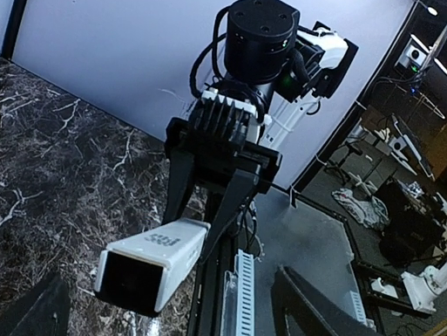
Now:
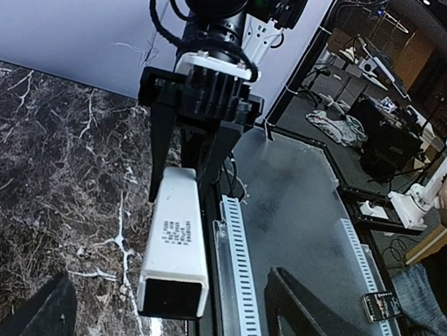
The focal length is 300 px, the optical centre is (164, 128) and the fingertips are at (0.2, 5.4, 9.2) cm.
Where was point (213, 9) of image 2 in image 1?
[248, 71]
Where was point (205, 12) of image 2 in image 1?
[240, 74]
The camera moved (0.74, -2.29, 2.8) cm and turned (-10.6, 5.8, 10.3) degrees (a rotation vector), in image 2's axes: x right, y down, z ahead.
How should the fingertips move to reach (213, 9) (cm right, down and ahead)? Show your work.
In image 1: (248, 71)
Lens distortion: too large to triangulate
Estimated depth ≈ 22.0 cm
Right of the camera ≈ 3.9 cm
Down from the camera ≈ -9.3 cm
Offset = (right, down, depth) - fingertips = (3.9, -9.3, 22.0) - (0.2, 5.4, 9.2) = (3.7, -14.7, 12.8) cm
Would closing now pinch that exact spot? no
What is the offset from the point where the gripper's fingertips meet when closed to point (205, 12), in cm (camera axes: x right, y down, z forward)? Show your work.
In image 1: (240, 74)
Lens distortion: too large to triangulate
Estimated depth ≈ 22.6 cm
Right of the camera ≈ 3.2 cm
Down from the camera ≈ -9.3 cm
Offset = (right, down, depth) - fingertips = (3.2, -9.3, 22.6) - (0.2, 5.4, 9.2) = (3.0, -14.7, 13.4) cm
Would closing now pinch that exact spot? no
